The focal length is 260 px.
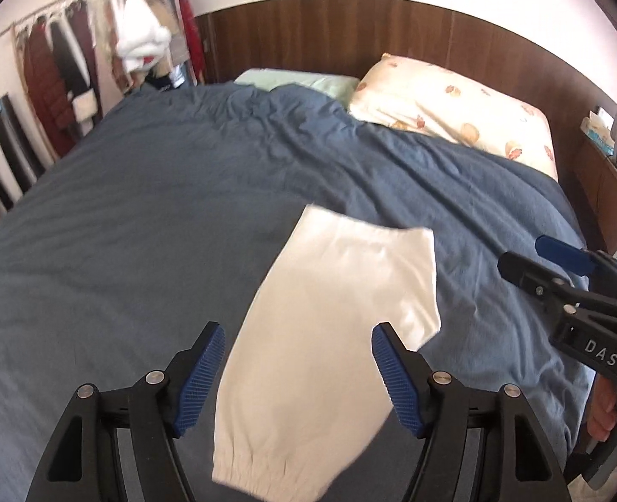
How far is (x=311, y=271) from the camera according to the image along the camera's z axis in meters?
0.353

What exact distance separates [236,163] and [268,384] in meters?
0.468

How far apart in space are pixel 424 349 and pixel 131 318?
41.4cm

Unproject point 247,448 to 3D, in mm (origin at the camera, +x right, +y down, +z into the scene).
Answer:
(-64, 214, 221)

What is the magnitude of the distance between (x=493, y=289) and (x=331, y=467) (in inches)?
13.91

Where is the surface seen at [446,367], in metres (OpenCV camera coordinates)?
(0.180, 0.148, 0.282)

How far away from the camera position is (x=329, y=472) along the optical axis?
0.200 m

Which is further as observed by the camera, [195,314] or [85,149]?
[85,149]

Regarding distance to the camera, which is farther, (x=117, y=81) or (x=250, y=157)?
(x=117, y=81)

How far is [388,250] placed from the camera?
38.0cm

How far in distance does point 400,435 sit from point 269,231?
35.3 cm

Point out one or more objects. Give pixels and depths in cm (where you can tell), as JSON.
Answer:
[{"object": "bed", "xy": [131, 233], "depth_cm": 42.2}, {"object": "flowered cream pillow", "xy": [453, 111], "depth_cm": 53.8}, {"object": "folded white pants", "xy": [322, 344], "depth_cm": 29.1}, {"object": "pale green pillow", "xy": [301, 81]}]

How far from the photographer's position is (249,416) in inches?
9.64

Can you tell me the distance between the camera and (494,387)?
0.830ft

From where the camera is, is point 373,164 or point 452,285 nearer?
point 452,285

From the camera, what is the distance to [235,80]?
89.6cm

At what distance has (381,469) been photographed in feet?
0.678

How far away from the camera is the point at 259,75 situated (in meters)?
0.882
